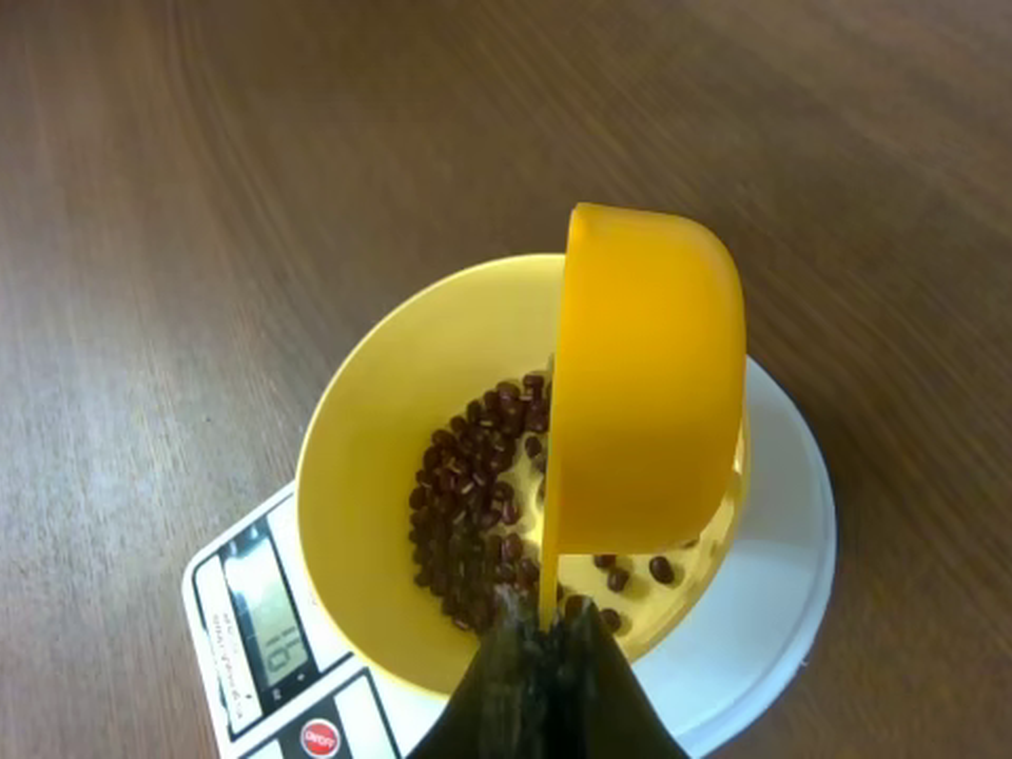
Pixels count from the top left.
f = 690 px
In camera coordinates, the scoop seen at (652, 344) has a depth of 4.2 inches.
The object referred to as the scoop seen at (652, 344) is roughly 2.4 inches long.
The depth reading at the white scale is 8.8 inches.
